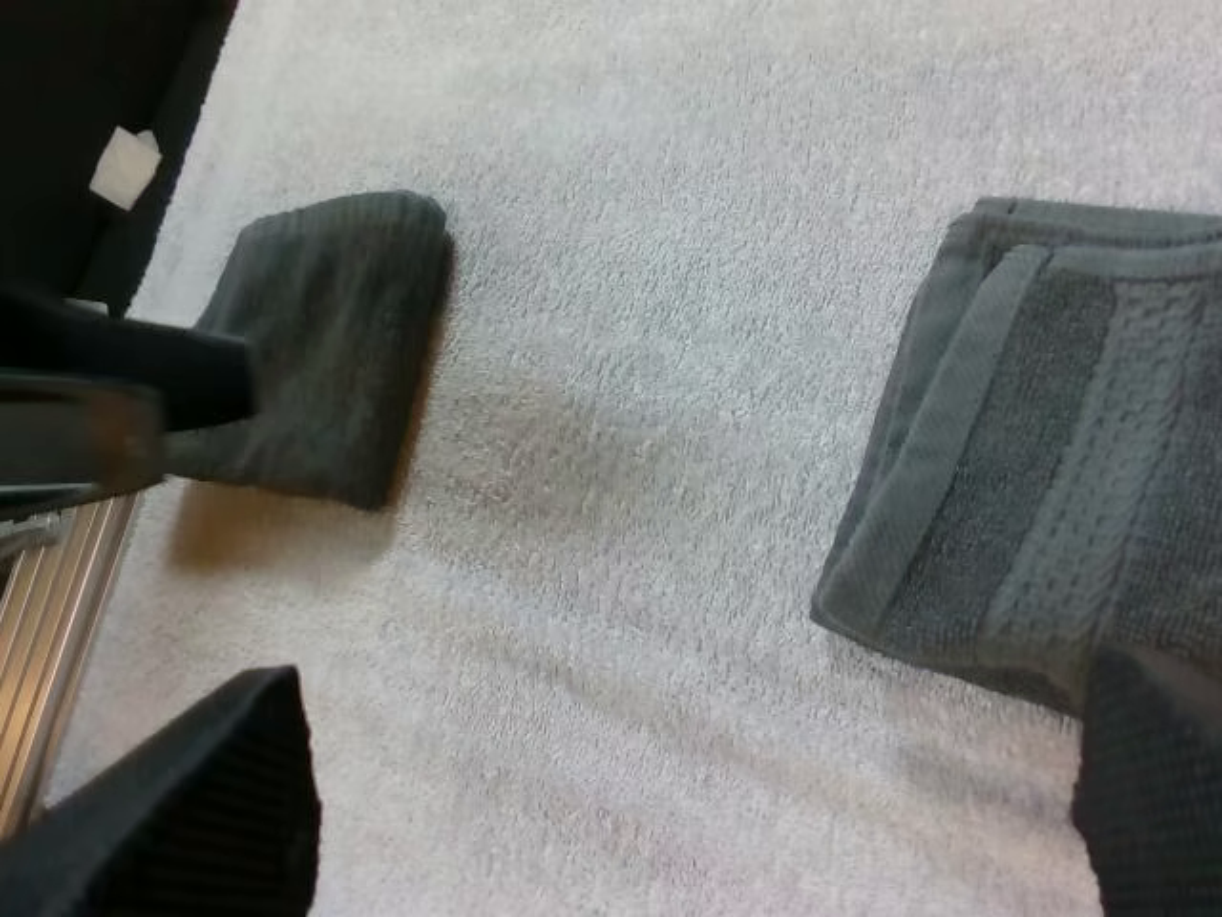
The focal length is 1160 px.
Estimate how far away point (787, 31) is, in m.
0.492
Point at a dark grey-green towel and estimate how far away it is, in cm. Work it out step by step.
Position in the image: (329, 287)
Edges: (275, 490), (346, 196)
Size in the image = √((346 − 275)² + (490 − 196)²) = 302 px
True size ≈ 14.7 cm
Depth = focal length × true size / size in the image = 1160 × 14.7 / 302 = 56.5 cm
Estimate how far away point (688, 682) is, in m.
0.407
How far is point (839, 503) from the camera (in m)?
0.401
